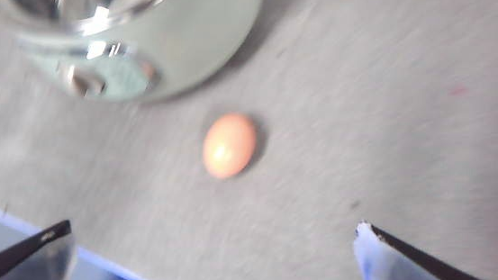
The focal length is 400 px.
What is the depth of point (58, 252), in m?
0.114
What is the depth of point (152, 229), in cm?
37.9
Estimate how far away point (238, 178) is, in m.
0.374
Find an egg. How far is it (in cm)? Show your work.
Pixel: (230, 138)
Edge pixels: (230, 113), (230, 176)
Apparent size = 176 - 113 = 63 px
Real size ≈ 5.7 cm
Depth = focal length × real size / apparent size = 400 × 5.7 / 63 = 36.2 cm
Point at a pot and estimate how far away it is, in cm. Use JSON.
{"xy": [122, 18], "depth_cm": 29.1}
